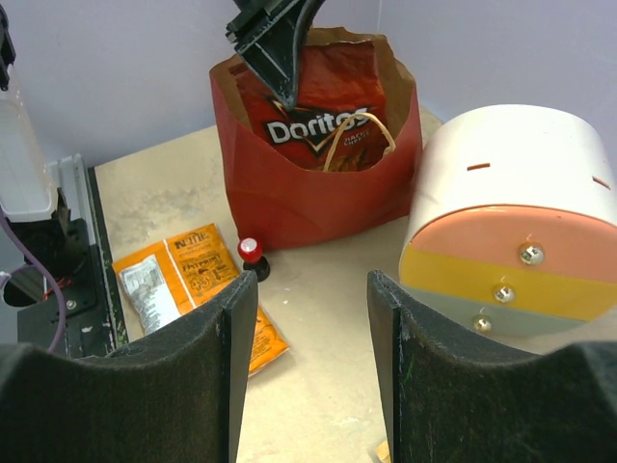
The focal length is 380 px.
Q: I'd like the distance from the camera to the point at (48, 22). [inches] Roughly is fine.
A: approx. 24 in
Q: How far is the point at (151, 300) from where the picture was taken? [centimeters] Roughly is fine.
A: approx. 55 cm
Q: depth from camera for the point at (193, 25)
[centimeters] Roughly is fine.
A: approx. 72 cm
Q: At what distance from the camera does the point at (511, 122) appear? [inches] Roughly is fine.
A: approx. 16 in
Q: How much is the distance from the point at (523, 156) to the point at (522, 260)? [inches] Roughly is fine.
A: approx. 4 in
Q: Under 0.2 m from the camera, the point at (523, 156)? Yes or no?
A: no
